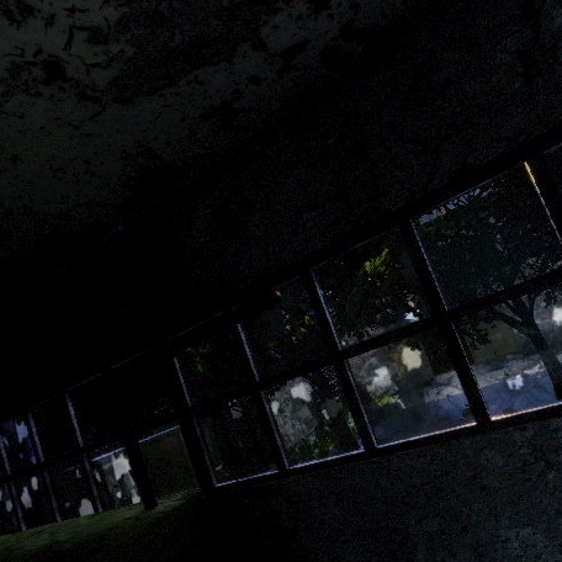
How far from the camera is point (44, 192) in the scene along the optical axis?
522 centimetres

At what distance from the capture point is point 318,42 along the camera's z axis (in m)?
4.28

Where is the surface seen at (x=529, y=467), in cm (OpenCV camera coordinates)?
(240, 181, 342)

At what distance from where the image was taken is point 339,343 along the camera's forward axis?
15.2ft

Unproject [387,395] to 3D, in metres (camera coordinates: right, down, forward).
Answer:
(7.31, 7.81, 25.48)

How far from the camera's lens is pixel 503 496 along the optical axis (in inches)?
139

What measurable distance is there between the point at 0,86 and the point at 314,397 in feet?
105

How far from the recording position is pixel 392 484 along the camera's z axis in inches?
162

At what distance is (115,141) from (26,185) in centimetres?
121

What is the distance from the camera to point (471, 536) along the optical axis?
144 inches

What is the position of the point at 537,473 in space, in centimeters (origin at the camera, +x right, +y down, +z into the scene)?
(247, 185, 338)

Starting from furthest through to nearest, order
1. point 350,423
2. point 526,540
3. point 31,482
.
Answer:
point 350,423, point 31,482, point 526,540

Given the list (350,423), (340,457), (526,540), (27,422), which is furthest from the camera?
(350,423)

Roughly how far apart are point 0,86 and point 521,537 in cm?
622

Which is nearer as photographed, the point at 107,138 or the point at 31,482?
the point at 107,138

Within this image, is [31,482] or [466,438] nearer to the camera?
[466,438]

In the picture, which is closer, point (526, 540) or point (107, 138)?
point (526, 540)

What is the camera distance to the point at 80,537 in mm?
4096

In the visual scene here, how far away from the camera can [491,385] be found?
18234 mm

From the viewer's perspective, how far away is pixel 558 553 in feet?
10.6

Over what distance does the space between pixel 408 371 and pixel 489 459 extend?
22.2 metres

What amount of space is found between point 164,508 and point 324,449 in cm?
1418

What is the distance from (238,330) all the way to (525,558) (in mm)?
4072
